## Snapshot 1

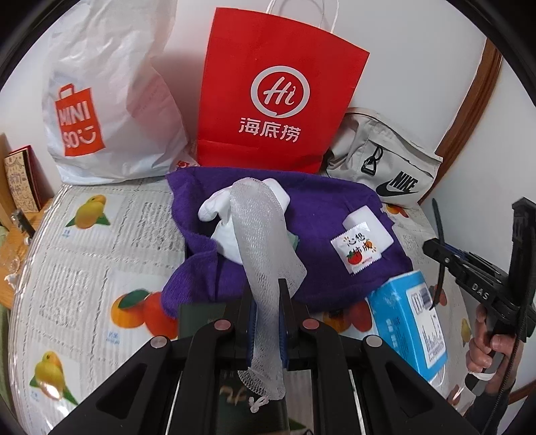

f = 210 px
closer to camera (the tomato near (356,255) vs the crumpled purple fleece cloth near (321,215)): tomato
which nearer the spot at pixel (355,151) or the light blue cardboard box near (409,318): light blue cardboard box near (409,318)
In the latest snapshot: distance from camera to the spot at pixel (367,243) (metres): 0.281
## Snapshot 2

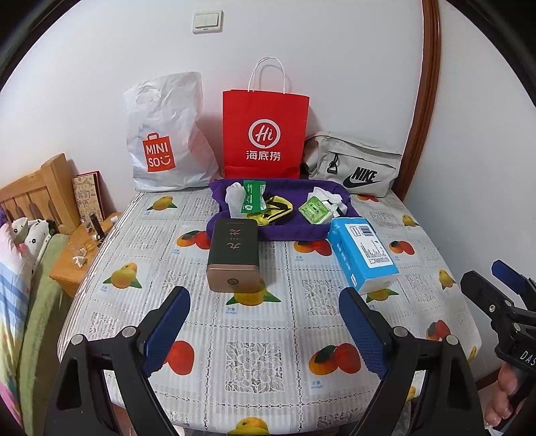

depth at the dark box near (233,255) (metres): 0.312
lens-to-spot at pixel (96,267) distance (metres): 0.321
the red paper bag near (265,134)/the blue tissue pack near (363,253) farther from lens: red paper bag
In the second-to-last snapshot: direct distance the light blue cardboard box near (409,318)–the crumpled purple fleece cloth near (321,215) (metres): 0.214
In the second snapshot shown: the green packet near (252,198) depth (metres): 0.458
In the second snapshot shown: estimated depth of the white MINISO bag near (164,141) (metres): 0.418
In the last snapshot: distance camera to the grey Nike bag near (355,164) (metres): 0.560
